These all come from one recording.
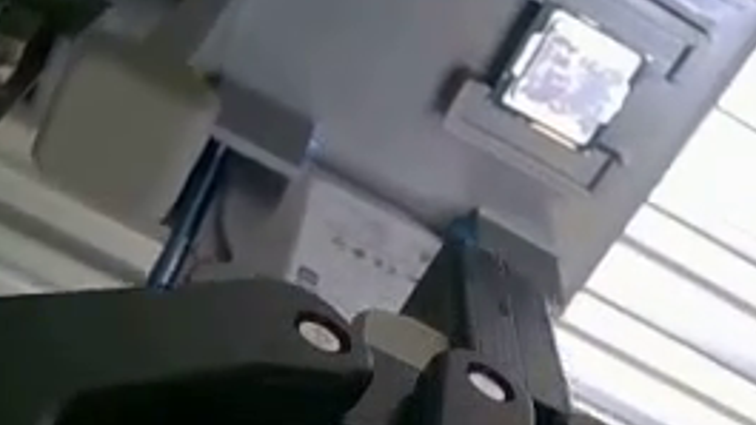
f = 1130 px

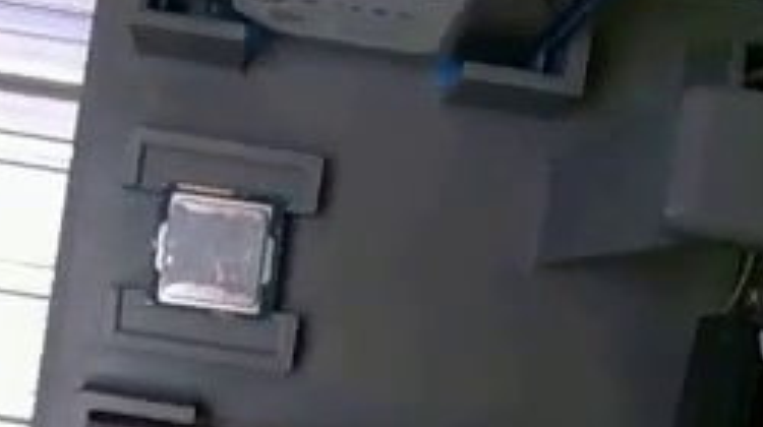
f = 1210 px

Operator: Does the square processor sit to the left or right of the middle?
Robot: Left.
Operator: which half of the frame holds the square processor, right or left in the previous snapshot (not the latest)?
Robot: Right.
